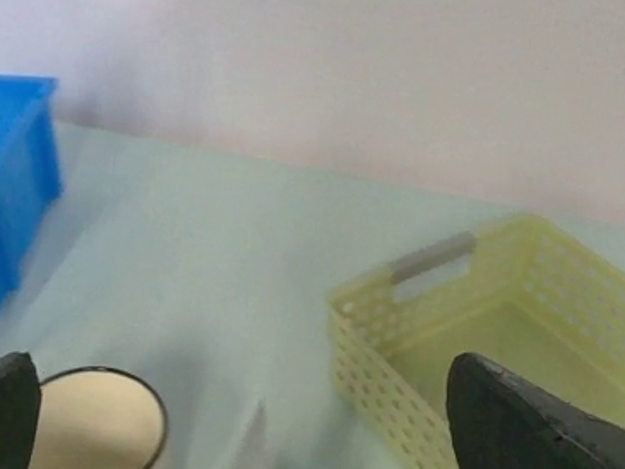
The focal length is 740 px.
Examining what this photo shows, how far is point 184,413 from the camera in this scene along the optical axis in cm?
51.1

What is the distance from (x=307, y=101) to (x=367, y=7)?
11.7 centimetres

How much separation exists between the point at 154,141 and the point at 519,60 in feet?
1.215

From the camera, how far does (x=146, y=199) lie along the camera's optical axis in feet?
2.312

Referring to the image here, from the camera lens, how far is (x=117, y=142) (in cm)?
78.1

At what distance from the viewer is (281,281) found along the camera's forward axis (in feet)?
2.053

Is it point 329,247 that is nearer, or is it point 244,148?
point 329,247

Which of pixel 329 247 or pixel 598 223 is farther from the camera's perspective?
pixel 598 223

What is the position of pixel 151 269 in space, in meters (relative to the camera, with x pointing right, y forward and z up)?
(-0.141, 0.628, -0.031)

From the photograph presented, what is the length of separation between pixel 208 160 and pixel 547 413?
67.9 cm

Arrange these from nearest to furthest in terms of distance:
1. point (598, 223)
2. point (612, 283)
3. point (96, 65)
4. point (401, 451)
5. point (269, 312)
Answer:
point (401, 451) < point (612, 283) < point (269, 312) < point (598, 223) < point (96, 65)

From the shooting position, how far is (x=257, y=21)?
735 millimetres

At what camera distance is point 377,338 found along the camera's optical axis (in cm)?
55.0

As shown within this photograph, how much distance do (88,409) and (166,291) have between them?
0.663ft

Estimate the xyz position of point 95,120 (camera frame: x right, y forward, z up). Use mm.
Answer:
(-257, 853, 133)

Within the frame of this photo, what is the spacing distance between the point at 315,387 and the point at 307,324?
0.213 ft

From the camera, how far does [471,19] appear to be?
68.6 cm

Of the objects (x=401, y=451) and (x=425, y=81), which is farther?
(x=425, y=81)

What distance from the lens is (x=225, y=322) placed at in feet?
1.918

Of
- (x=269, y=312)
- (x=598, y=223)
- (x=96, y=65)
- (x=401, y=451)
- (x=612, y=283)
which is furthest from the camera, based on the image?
(x=96, y=65)

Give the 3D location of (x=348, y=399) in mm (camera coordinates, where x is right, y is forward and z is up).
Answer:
(25, 528, -119)

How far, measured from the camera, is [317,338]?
0.578 m

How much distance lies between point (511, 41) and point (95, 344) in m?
0.450
